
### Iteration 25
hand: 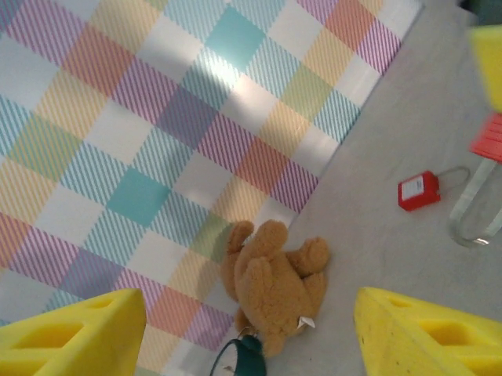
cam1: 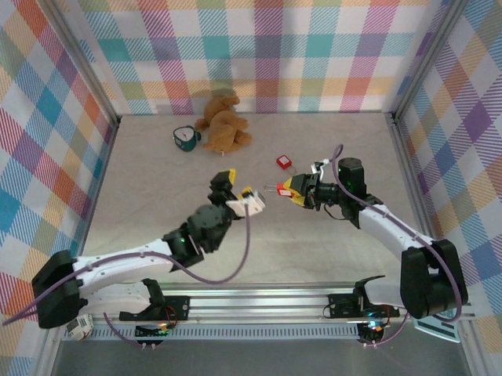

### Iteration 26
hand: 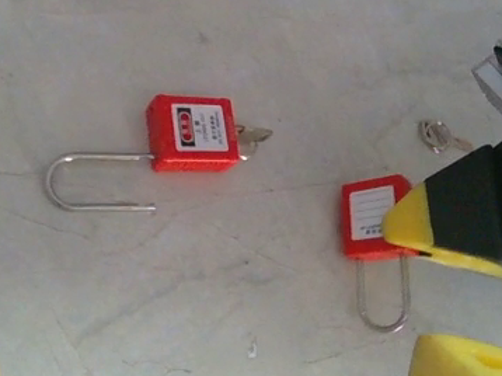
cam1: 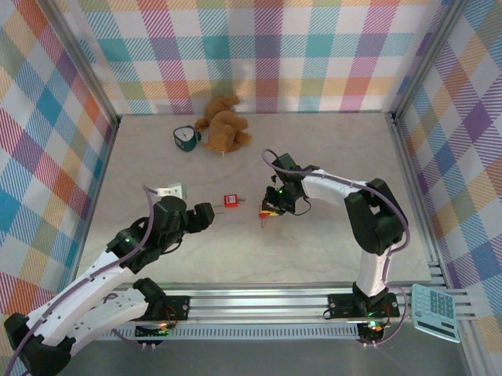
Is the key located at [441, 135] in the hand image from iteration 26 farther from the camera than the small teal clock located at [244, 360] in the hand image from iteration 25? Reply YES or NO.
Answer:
NO.
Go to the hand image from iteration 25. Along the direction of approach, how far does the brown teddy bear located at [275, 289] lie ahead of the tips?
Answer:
256 millimeters.
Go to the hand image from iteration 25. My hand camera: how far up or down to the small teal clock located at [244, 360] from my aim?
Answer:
Down: 373 millimeters.
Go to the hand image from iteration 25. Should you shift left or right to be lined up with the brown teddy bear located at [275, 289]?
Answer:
Right.
